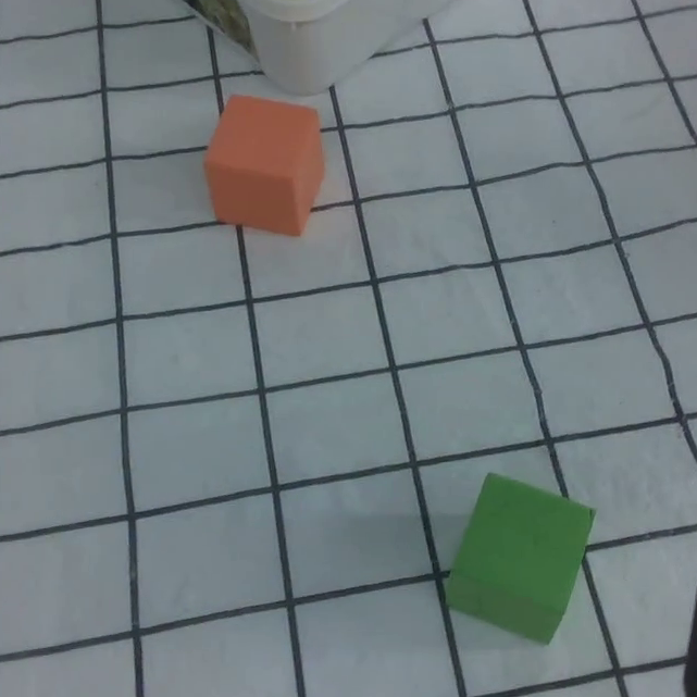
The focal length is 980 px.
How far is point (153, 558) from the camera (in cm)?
32.1
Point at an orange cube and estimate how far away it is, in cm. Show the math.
Position in the image: (262, 164)
Opposite edges: (253, 227), (276, 102)
Apparent size = sqrt((276 - 253)^2 + (227 - 102)^2) = 127 px
Actual size ≈ 4.9 cm
Distance from the camera = focal length * actual size / apparent size = 980 * 4.9 / 127 = 37.8 cm
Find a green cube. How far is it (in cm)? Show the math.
Position in the image: (513, 575)
Opposite edges: (496, 625), (544, 491)
Apparent size = sqrt((544 - 496)^2 + (625 - 491)^2) = 142 px
Actual size ≈ 4.5 cm
Distance from the camera = focal length * actual size / apparent size = 980 * 4.5 / 142 = 31.1 cm
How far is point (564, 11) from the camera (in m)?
0.454
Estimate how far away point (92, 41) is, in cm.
44.6
